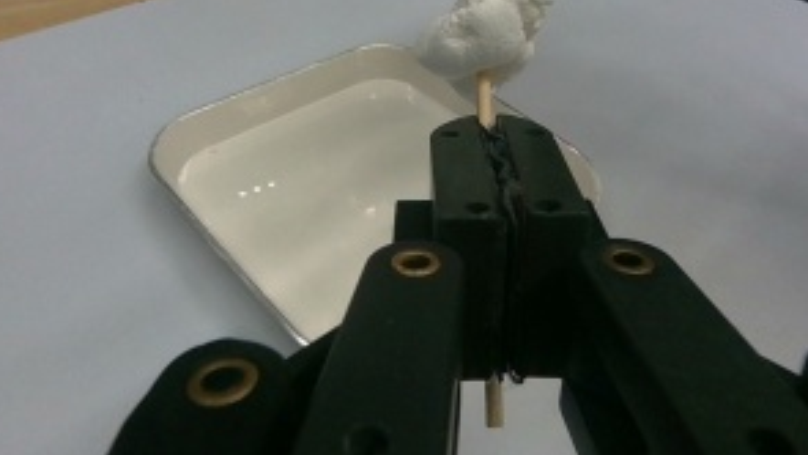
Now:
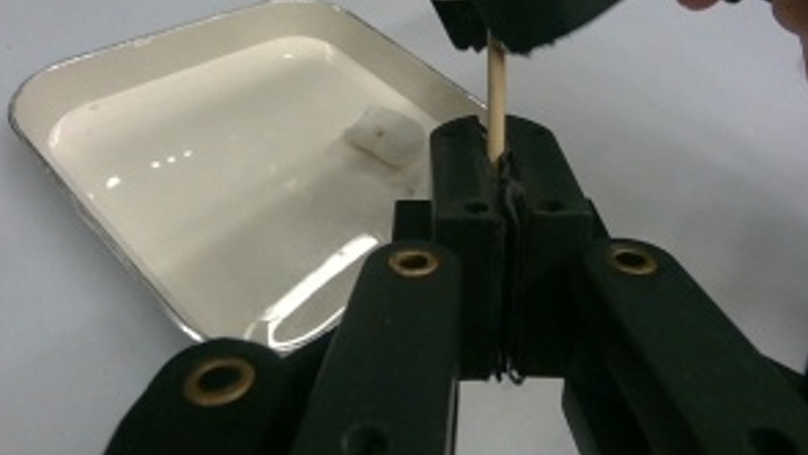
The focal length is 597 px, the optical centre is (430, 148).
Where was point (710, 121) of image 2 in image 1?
[781, 140]
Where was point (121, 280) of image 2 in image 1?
[245, 299]
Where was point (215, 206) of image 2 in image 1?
[317, 234]
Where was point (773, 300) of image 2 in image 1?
out of view
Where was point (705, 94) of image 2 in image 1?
[775, 113]
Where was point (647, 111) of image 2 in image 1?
[716, 132]
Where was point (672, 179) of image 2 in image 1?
[742, 199]
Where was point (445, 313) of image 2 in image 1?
on the gripper
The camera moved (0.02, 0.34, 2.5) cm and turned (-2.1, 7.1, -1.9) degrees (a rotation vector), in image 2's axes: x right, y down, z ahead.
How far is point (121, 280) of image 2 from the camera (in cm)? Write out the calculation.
Same point in image 1: (245, 299)
Lens distortion: small
Without the rotation = (245, 299) rotated by (2.1, -7.1, 1.9) degrees = (157, 275)
Shift in x = 157 - 121 = 36 px
Pixels from centre = 157 - 430 = -273 px
Depth = (focal length * move right - pixels from centre * move ahead) / shift = (597 * 0.02 - (-273) * 2.5) / 36 = (11.94 - (-682.5)) / 36 = 694.44 / 36 = 19.3 cm
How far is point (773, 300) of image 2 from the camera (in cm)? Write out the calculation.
Same point in image 1: out of view, so can't triangulate
Depth by eye ~ 23.4 cm
